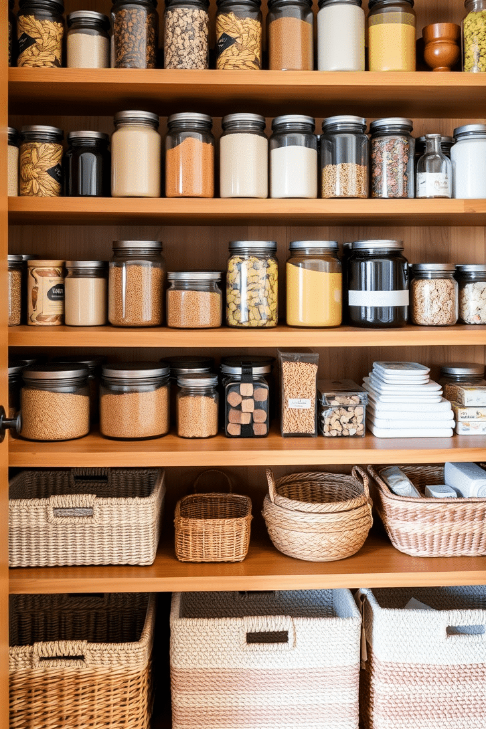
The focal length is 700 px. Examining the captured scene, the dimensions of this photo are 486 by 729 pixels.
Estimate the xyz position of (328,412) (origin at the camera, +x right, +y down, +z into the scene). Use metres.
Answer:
(0.22, 0.12, 1.78)

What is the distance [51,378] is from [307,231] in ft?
2.67

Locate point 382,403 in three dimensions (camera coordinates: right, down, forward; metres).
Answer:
(0.35, 0.10, 1.77)

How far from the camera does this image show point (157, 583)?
171 cm

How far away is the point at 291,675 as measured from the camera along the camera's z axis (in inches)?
70.0

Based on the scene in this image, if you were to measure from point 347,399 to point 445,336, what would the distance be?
0.29 m

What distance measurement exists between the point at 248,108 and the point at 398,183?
459 mm

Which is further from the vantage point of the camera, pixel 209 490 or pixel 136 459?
pixel 209 490

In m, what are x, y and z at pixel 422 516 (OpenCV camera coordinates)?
(0.45, 0.38, 1.76)

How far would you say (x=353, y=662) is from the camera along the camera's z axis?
5.85 ft

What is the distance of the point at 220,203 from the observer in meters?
1.61

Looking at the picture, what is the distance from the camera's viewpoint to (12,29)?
1652mm

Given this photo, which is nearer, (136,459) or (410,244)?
(136,459)

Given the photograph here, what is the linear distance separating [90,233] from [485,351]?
3.95ft

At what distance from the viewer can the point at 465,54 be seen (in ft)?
5.41

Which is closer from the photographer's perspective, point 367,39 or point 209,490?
point 367,39

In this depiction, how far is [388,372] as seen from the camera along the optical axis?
1.80m

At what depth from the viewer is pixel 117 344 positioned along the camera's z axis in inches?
65.1

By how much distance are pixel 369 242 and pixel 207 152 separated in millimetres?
446

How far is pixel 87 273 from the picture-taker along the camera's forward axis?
67.8 inches

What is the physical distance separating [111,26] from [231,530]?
1.29m
